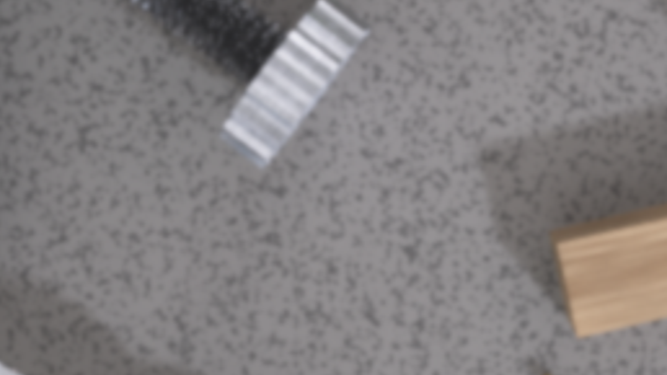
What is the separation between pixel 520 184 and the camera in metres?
0.281

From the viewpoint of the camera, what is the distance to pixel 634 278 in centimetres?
26.6

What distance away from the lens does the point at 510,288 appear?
0.286 m

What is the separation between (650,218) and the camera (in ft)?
0.875

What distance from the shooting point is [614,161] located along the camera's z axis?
0.909ft

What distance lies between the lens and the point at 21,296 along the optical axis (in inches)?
11.73

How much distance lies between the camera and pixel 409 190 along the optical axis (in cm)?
28.3

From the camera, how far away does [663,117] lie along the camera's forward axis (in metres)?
0.274
